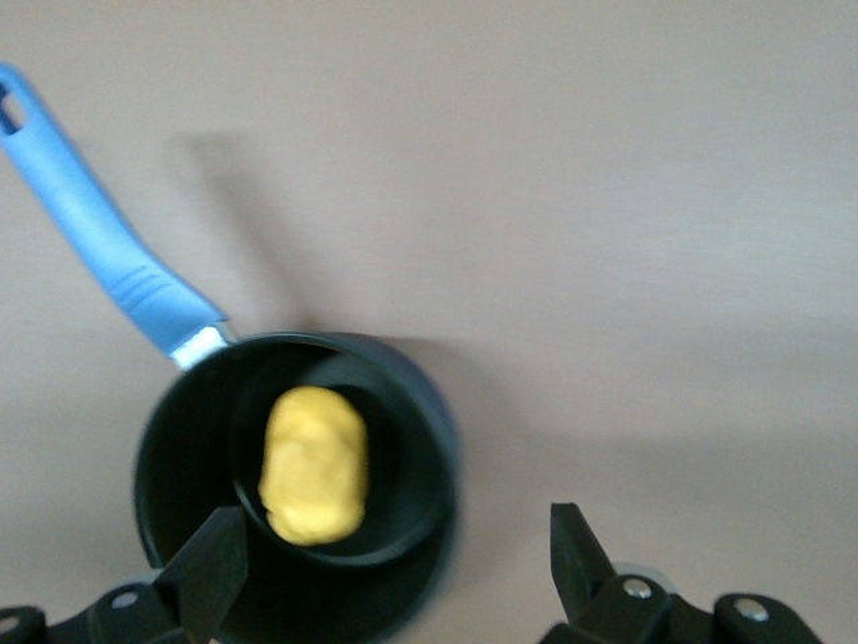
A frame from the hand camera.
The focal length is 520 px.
Which would survive longer if the image were gradually cropped from the right: the handle or the lumpy yellow potato? -> the handle
In a pixel editor, which arrow, left or right, would you hold to drag a marker placed on the lumpy yellow potato over to the handle? -> left
Which of the handle or the lumpy yellow potato would a wiper moving downward from the image's top border reach sooner? -> the handle
Sweeping your gaze down the frame from its upper edge, which would you notice first, the lumpy yellow potato or the handle? -> the handle
